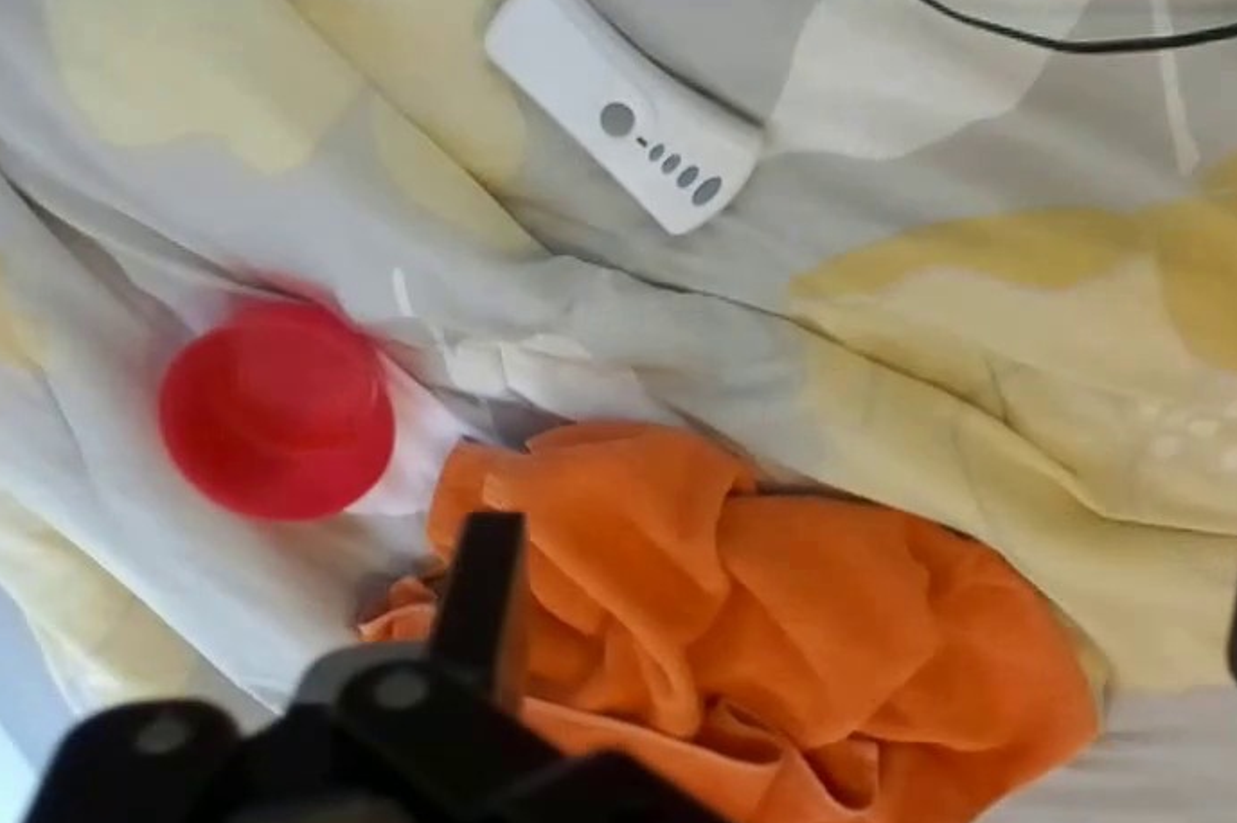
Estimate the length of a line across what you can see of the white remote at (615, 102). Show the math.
Physical span ≈ 13.0 cm
Opposite edges: (499, 9), (733, 197)
Span in the image = √((733 - 499)² + (197 - 9)²) = 300 px
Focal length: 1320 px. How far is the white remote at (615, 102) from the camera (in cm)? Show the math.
Distance = focal length · physical span / span in the image = 1320 · 13.0 / 300 = 57.2 cm
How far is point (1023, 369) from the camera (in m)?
0.631
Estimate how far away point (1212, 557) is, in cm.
68.8
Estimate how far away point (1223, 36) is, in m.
0.518
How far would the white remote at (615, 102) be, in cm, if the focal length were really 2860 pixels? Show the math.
Distance = focal length · physical span / span in the image = 2860 · 13.0 / 300 = 123.9 cm
